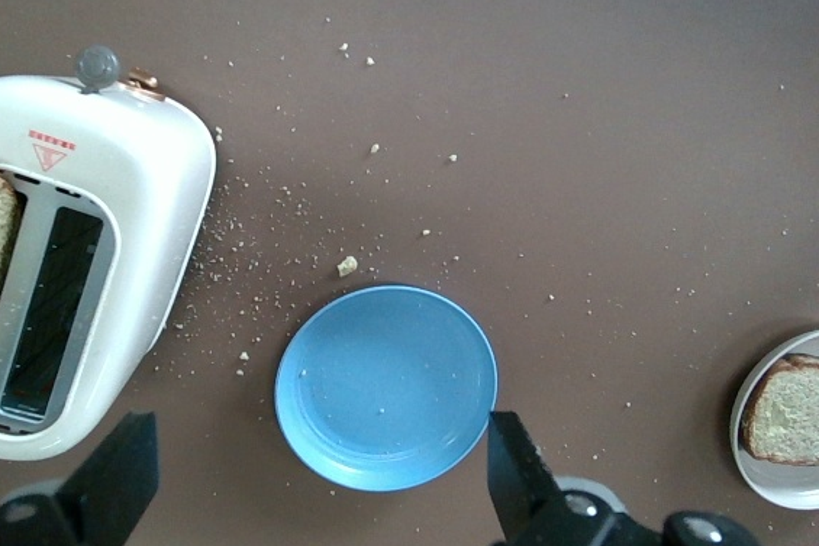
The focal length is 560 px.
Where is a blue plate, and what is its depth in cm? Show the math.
Pixel: (386, 390)
Edges: (309, 465), (463, 311)
Apparent span = sqrt((463 - 309)^2 + (465 - 311)^2) = 218 px
True span: about 19.4 cm
Depth = focal length * true span / apparent span = 560 * 19.4 / 218 = 49.8 cm
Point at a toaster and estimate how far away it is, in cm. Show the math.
Pixel: (109, 162)
Edges: (28, 459), (89, 48)
Apparent span = sqrt((89 - 28)^2 + (459 - 48)^2) = 416 px
True span: about 23.9 cm
Depth = focal length * true span / apparent span = 560 * 23.9 / 416 = 32.2 cm
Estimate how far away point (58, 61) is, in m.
0.434
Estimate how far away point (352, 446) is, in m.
0.518
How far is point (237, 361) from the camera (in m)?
0.496
